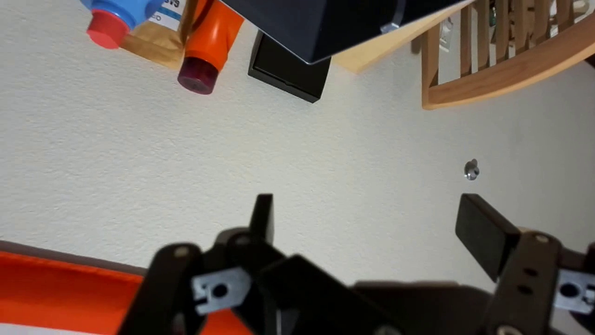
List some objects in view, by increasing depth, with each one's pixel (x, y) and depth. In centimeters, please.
blue bottle: [111, 20]; 53.6 cm
orange bottle: [216, 27]; 64.3 cm
brown paper bag: [162, 39]; 75.6 cm
black box: [271, 63]; 87.5 cm
small metal knob: [471, 170]; 119.8 cm

